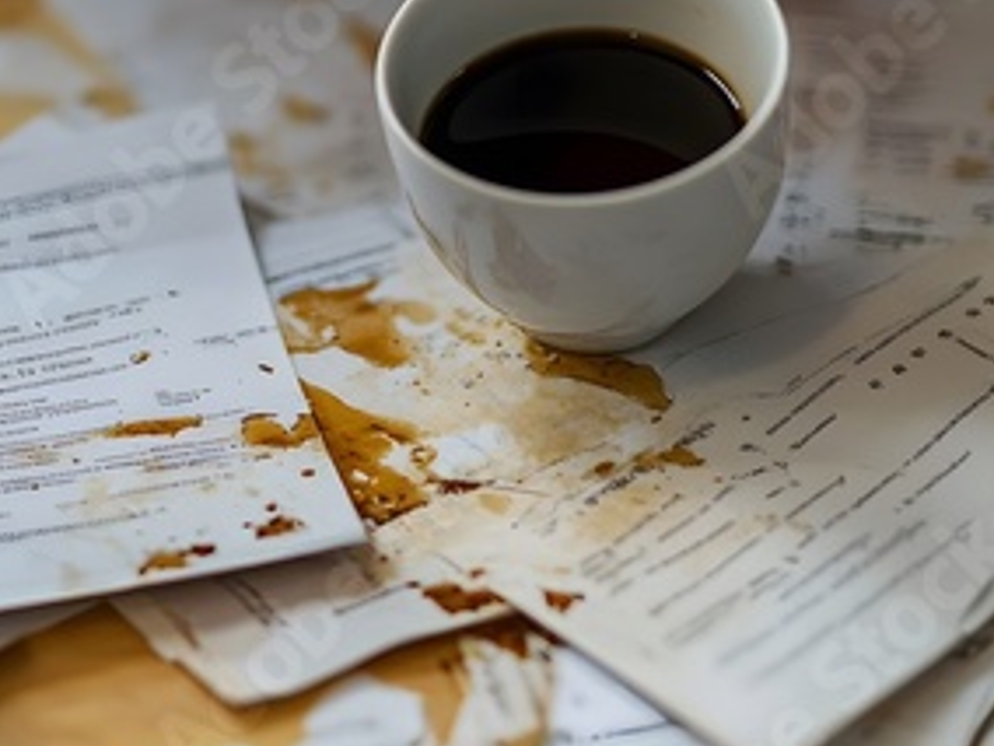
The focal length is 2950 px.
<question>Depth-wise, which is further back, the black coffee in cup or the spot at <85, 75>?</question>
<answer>The spot at <85, 75>.</answer>
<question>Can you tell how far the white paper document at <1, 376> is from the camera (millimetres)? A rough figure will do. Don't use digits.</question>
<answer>Six hundred fifty-eight millimetres.</answer>
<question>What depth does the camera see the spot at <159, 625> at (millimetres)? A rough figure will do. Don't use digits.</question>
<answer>Six hundred fifteen millimetres.</answer>
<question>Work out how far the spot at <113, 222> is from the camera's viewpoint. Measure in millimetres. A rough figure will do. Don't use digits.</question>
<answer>Six hundred ninety-four millimetres.</answer>
